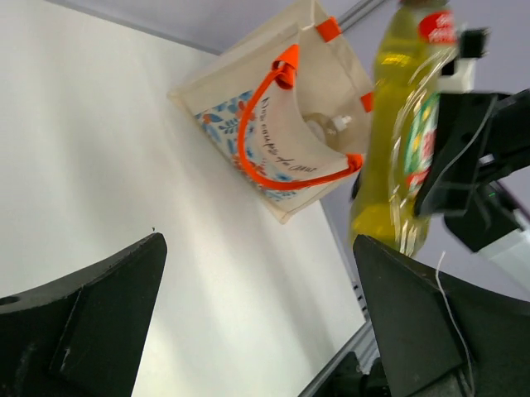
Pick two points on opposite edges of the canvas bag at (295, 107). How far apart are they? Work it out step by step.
Physical span ≈ 31.5 cm
Edge pixels: (227, 158), (358, 62)
Apparent span = √((358 − 227)² + (158 − 62)²) = 162 px
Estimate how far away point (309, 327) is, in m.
0.633
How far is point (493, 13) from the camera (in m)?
0.639
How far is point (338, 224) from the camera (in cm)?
87.1
